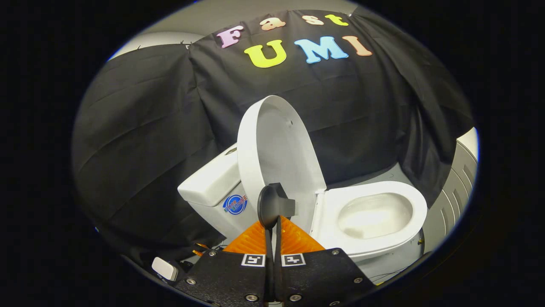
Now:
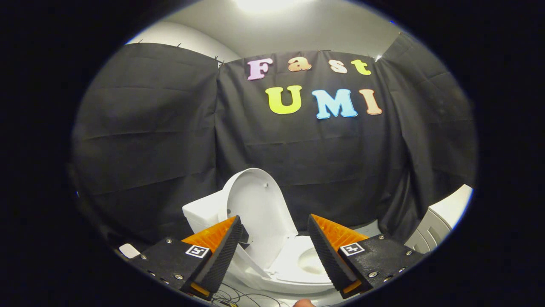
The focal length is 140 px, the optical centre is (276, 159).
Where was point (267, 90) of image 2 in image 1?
[246, 50]
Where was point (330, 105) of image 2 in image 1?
[317, 50]
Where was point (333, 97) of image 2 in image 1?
[317, 43]
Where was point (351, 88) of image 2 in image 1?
[334, 35]
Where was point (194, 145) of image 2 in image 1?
[186, 123]
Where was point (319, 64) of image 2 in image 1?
[293, 20]
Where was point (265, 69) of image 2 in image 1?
[237, 35]
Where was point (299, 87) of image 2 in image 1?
[279, 40]
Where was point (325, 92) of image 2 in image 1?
[308, 41]
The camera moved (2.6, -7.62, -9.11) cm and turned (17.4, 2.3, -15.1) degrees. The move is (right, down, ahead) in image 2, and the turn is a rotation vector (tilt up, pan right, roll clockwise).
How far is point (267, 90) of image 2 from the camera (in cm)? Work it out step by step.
Same point in image 1: (246, 50)
Lens distortion: too large to triangulate
Depth by eye ≈ 119.4 cm
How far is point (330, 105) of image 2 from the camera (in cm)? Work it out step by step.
Same point in image 1: (317, 50)
Lens distortion: too large to triangulate
Depth by eye ≈ 112.9 cm
